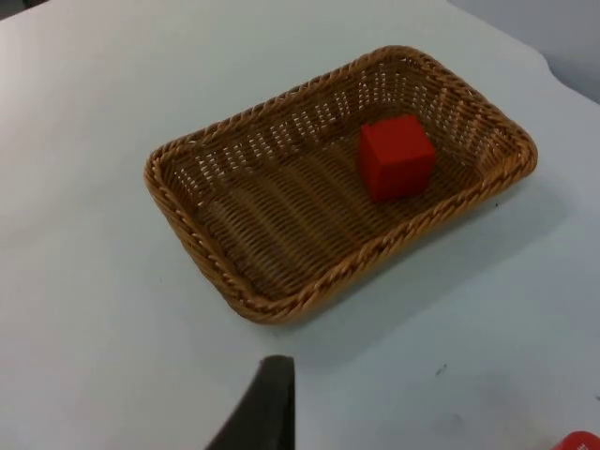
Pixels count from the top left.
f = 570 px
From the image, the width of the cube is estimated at 6.6 cm.
